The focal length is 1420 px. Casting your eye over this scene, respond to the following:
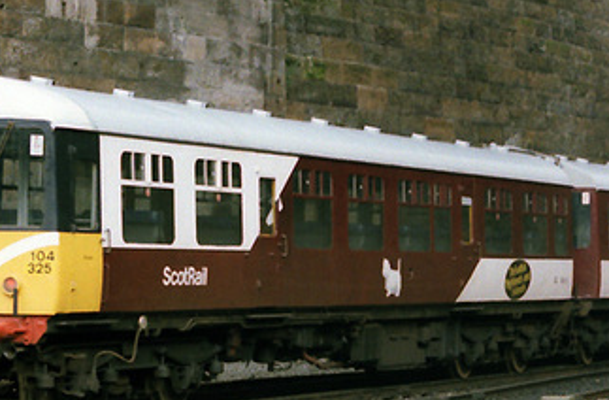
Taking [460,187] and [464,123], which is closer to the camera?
[460,187]

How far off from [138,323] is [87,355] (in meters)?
0.57

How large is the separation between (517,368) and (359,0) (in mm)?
8114

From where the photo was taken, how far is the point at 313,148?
632 inches

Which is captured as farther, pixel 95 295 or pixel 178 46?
pixel 178 46

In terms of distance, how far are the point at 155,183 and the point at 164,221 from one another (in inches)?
15.2

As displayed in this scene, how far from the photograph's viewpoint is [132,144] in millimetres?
13637

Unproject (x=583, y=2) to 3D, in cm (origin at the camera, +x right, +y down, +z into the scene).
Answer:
(652, -462, 3311)

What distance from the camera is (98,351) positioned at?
1361 cm

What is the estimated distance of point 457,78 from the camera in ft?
93.2

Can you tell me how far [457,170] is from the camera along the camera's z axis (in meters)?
18.7

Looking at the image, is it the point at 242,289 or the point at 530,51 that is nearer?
the point at 242,289

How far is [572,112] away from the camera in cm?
3232

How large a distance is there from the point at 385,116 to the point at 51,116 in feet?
45.3

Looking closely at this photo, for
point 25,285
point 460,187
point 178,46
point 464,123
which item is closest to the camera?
point 25,285

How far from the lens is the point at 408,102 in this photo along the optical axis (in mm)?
26931

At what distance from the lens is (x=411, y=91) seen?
88.8 ft

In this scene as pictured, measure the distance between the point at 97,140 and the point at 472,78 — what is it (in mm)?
16559

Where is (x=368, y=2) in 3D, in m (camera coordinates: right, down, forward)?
(1.18, -3.58, 26.19)

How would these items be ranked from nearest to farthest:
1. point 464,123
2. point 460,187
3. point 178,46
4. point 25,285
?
point 25,285 → point 460,187 → point 178,46 → point 464,123

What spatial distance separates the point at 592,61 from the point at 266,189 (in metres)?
19.6

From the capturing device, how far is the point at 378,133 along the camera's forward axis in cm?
1801

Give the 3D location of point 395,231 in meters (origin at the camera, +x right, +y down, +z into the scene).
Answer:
(1.11, 0.38, 17.46)
